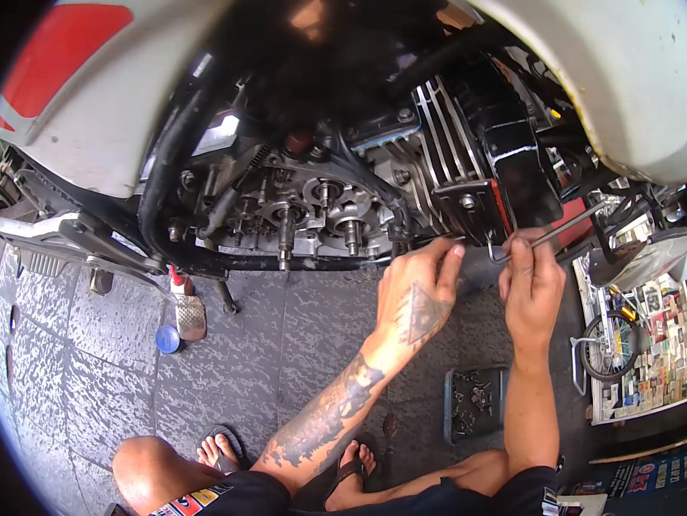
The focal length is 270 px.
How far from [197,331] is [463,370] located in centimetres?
82.1

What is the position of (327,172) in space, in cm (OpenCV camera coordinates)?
(-1.4, -6.9, 20.6)

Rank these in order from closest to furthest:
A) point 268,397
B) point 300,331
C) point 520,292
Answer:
point 520,292, point 268,397, point 300,331

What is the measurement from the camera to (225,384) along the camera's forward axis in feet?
1.682

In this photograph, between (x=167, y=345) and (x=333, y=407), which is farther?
(x=167, y=345)

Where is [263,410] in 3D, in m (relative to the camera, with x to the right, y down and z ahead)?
(-0.194, 0.351, 0.523)

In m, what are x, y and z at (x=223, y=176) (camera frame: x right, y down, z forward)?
(-0.113, -0.074, 0.219)

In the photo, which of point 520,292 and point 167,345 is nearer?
point 520,292

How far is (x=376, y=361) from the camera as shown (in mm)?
225

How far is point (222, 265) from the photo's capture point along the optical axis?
0.323 meters

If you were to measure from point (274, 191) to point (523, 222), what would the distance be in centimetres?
25.4

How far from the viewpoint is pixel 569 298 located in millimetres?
1418

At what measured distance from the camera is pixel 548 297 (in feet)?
0.591

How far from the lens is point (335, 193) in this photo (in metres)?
0.257

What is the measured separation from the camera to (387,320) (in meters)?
0.239

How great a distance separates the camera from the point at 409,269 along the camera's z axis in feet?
0.778

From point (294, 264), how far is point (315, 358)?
346 millimetres

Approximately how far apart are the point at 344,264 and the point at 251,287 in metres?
0.333

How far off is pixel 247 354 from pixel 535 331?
1.869 feet

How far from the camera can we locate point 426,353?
29.98 inches

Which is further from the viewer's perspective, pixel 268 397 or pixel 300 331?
pixel 300 331

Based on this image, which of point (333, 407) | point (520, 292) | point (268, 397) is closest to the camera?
point (520, 292)

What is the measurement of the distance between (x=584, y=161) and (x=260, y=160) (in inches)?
16.71
